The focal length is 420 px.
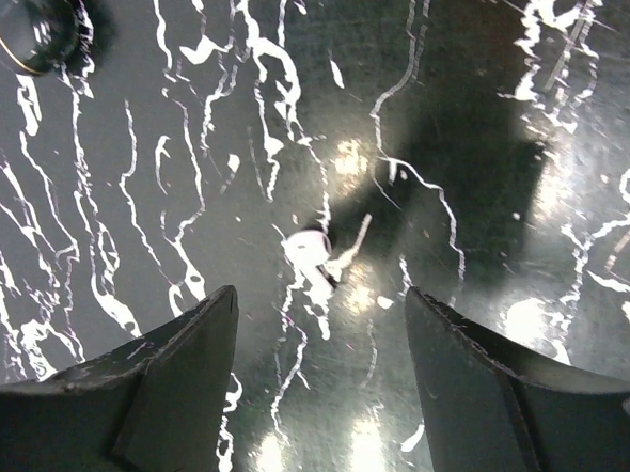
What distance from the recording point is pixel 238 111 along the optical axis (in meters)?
0.180

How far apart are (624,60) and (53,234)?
0.912ft

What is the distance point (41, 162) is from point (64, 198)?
23 mm

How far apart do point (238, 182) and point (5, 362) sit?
9.65 inches

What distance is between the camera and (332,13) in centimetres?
15.5

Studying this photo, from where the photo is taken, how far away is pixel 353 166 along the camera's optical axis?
169 millimetres

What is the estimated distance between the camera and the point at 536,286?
0.157m

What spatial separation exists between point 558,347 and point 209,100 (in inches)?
6.95

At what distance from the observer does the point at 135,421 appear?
7.2 centimetres

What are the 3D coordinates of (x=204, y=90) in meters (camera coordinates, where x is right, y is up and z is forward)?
(-0.048, 0.063, 0.183)

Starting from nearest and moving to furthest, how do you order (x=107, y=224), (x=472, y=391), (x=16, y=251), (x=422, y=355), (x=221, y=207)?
(x=472, y=391), (x=422, y=355), (x=221, y=207), (x=107, y=224), (x=16, y=251)

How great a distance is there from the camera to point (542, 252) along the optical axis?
0.502 feet

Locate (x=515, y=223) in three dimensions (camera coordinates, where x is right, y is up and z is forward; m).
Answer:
(0.075, 0.005, 0.154)

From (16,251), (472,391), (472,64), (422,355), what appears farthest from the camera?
(16,251)

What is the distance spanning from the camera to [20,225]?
251 millimetres

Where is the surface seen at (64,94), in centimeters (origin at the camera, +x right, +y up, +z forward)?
(-12.5, 7.1, 21.0)

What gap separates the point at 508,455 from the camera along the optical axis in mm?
64

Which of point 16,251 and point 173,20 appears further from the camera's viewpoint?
point 16,251

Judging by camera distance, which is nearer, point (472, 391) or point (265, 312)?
point (472, 391)

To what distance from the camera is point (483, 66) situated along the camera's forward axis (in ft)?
0.469

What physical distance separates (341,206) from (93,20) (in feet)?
0.466

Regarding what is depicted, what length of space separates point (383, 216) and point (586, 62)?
0.085 meters

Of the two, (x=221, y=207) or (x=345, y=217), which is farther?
(x=221, y=207)
